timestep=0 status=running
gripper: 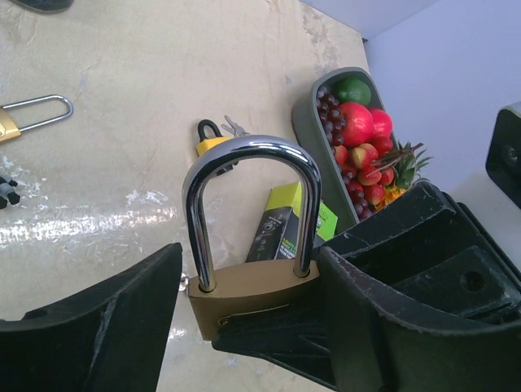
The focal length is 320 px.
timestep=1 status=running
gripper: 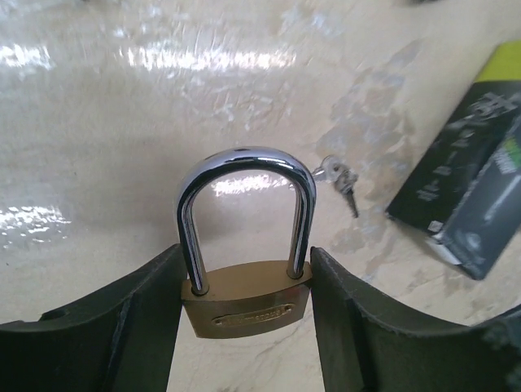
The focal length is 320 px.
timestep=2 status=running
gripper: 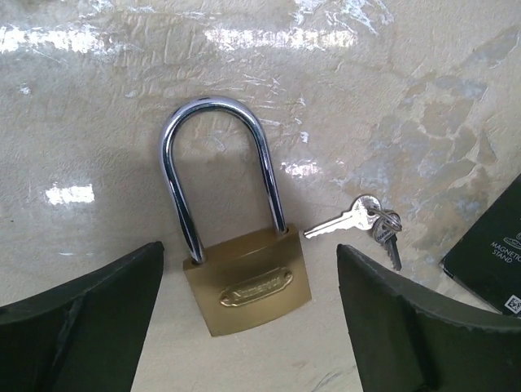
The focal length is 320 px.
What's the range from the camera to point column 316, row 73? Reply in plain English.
Point column 316, row 73 is at a depth of 13.9cm.

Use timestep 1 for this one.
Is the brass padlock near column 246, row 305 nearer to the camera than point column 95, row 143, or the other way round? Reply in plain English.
Out of point column 95, row 143 and the brass padlock near column 246, row 305, closest to the camera is the brass padlock near column 246, row 305.

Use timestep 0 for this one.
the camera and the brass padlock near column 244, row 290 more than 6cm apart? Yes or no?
Yes

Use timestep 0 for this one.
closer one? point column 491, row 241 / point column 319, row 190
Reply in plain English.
Looking at point column 491, row 241 and point column 319, row 190, what sits nearer the lens is point column 319, row 190.

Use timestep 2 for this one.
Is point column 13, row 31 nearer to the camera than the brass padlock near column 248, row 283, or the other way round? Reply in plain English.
Of the brass padlock near column 248, row 283 and point column 13, row 31, nearest the camera position is point column 13, row 31.

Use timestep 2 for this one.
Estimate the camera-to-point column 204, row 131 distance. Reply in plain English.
The range from the camera to point column 204, row 131 is 13.6cm.

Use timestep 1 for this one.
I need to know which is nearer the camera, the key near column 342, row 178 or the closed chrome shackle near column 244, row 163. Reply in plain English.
In the depth comparison of the key near column 342, row 178 and the closed chrome shackle near column 244, row 163, the closer one is the closed chrome shackle.

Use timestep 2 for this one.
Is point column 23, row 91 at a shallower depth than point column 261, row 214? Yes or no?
Yes

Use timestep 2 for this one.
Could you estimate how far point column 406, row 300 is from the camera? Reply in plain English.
The camera sees point column 406, row 300 at a depth of 8.2cm.

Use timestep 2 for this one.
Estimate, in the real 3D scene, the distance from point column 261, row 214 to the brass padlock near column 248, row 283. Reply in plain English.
The brass padlock near column 248, row 283 lies at a distance from point column 261, row 214 of about 3.3cm.

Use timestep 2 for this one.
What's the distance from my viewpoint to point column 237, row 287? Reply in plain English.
The range from the camera to point column 237, row 287 is 15.2cm.

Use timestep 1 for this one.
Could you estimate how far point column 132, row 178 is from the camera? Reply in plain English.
Seen from the camera, point column 132, row 178 lies at a depth of 17.9cm.

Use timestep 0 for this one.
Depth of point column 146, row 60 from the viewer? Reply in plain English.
From the lens, point column 146, row 60 is about 36.6cm away.

